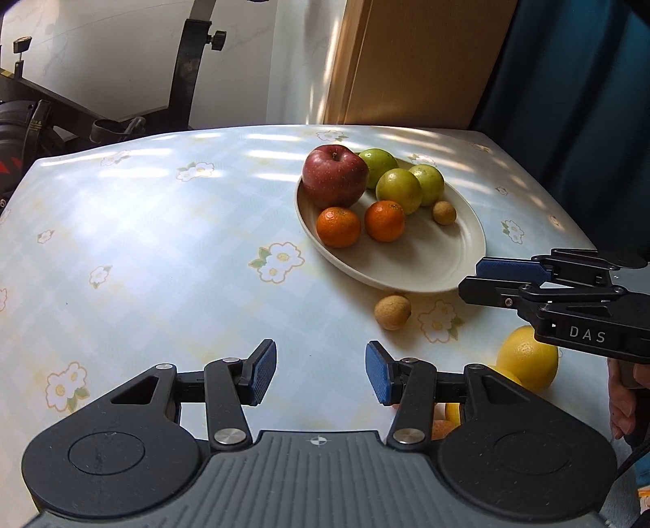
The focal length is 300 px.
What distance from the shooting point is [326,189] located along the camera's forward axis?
255 millimetres

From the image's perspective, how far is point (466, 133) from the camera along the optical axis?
531mm

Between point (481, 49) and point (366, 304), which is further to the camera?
point (481, 49)

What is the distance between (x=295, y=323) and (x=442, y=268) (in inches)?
5.92

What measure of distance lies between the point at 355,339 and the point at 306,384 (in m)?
0.052

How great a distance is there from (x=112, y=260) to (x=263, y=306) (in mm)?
149

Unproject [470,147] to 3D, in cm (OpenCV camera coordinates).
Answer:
(28.4, -23.7, 48.2)

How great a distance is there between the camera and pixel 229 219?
0.277m

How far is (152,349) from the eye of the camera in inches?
7.48

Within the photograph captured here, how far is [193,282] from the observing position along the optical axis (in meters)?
0.230

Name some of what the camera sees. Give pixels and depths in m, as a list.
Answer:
- table (163, 244): 0.247 m
- cloth (339, 325): 0.227 m

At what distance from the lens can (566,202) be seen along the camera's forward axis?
0.457 meters

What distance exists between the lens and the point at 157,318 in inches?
8.08

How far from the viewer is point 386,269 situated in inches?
10.29

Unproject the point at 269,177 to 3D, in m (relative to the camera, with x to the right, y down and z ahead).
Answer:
(-0.056, -0.108, 0.325)

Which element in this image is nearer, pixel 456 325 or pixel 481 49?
pixel 456 325

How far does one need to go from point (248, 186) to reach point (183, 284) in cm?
13.5
